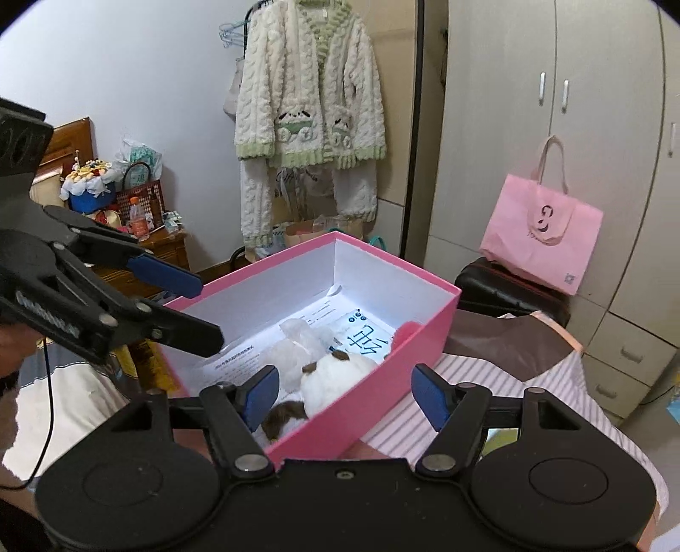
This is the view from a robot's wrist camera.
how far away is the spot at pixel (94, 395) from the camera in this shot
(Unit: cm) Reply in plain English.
It's about 58.6 cm away.
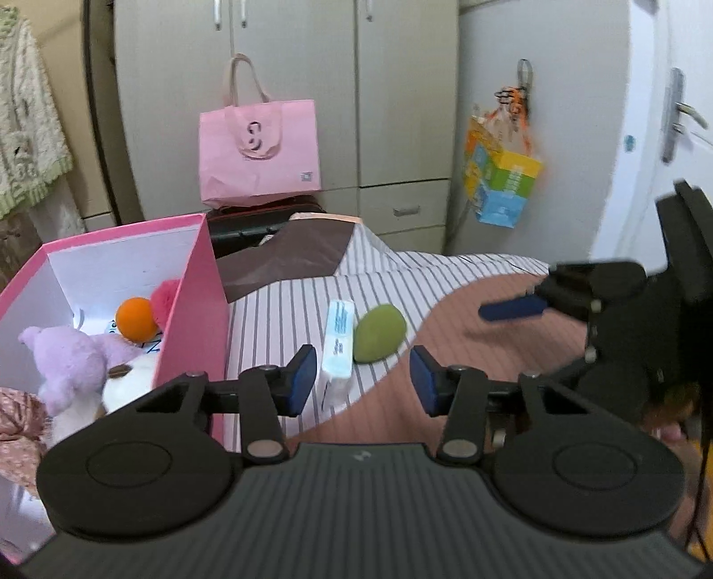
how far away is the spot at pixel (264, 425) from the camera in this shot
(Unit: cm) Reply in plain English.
It's about 6.8 cm away.
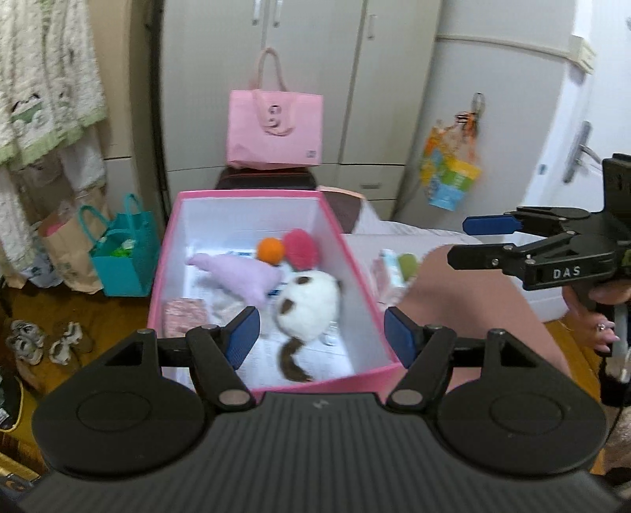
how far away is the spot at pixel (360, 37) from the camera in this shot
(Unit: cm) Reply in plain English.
It's about 88.8 cm away.
